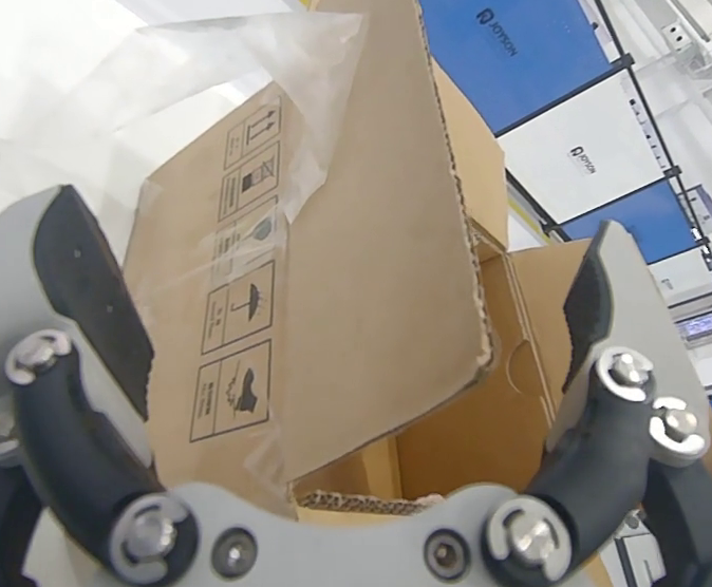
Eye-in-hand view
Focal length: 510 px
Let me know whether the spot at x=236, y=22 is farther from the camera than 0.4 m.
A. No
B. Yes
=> A
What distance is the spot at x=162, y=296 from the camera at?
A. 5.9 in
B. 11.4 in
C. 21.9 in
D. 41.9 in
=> B
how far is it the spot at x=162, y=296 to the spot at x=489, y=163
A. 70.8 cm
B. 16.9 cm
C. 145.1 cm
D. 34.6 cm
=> D
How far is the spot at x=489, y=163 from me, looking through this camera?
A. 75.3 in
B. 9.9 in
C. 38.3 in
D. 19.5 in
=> D
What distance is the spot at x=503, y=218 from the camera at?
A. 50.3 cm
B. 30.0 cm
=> A
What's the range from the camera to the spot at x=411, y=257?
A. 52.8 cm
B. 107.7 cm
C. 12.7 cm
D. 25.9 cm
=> C
